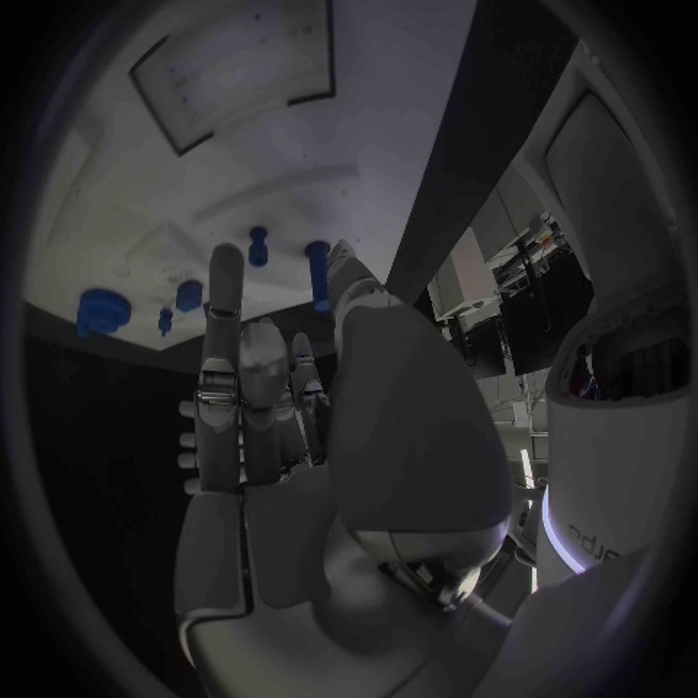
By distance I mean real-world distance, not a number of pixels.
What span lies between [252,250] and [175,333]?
21.2 cm

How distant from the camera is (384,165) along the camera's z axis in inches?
3.97

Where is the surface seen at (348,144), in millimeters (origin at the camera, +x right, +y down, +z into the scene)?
(2, -89, 85)

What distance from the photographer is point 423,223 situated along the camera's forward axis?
0.163 m

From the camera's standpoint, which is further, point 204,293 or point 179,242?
point 204,293

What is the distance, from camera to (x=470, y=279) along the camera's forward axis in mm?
1254

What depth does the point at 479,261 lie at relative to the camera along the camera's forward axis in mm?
1279

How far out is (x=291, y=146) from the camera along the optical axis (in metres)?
0.079

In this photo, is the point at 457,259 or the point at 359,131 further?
the point at 457,259

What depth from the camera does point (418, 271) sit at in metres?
0.255

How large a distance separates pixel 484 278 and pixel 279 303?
5.315 ft

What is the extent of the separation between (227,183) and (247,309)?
14.9 centimetres

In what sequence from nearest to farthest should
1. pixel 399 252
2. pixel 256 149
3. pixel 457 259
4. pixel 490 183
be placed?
pixel 256 149 < pixel 490 183 < pixel 399 252 < pixel 457 259

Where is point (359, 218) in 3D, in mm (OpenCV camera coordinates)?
(12, -82, 142)

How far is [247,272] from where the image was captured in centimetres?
15.7

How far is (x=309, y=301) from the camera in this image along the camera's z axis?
0.252 meters

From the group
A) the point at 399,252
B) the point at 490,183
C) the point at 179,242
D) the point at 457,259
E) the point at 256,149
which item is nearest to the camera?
the point at 256,149

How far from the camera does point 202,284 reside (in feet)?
0.479

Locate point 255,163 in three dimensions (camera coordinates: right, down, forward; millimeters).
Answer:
(-48, -80, 81)

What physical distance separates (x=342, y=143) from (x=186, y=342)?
1.052 feet

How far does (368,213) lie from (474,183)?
9.8cm

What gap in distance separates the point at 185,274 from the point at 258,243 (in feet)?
0.256

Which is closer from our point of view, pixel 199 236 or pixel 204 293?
pixel 199 236
